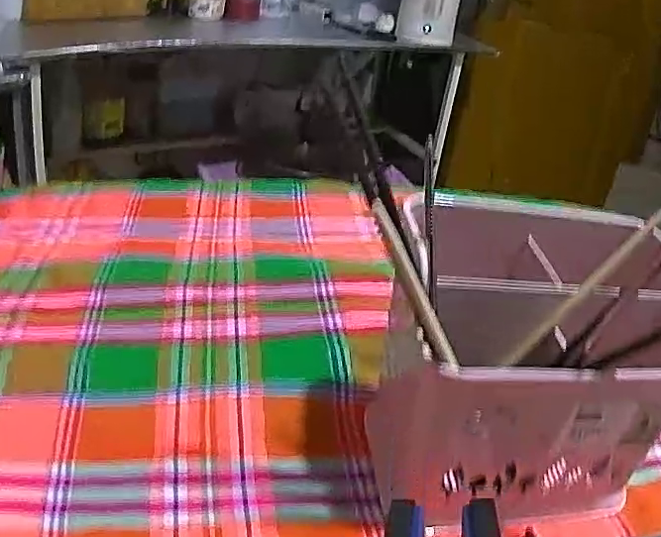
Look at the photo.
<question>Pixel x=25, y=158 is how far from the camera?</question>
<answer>It's 114.9 cm away.</answer>
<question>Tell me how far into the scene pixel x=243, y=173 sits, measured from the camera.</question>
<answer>Its depth is about 159.3 cm.</answer>
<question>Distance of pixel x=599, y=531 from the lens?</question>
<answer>29.3 cm from the camera.</answer>
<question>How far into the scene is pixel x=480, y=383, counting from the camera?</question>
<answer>About 23.9 cm.</answer>
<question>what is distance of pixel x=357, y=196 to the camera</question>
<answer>I'd say 63.1 cm.</answer>
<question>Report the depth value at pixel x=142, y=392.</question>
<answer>Somewhere near 34.8 cm.</answer>
